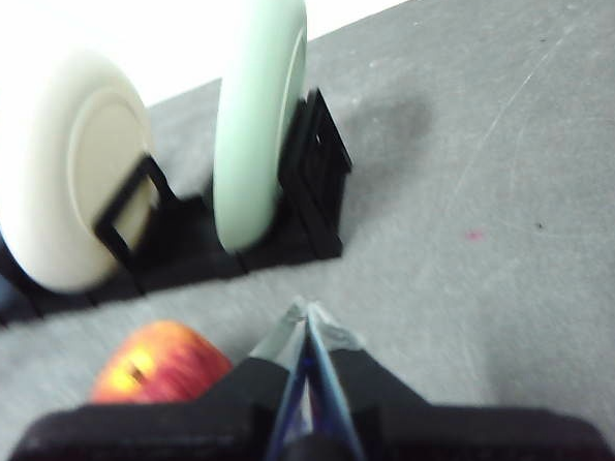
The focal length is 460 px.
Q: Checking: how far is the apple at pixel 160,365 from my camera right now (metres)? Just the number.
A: 0.235
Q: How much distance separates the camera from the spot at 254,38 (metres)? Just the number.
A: 0.240
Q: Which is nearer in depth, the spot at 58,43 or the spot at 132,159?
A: spot at 58,43
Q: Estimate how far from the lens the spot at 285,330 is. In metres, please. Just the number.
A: 0.110
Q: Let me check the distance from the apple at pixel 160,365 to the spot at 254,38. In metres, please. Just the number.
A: 0.173
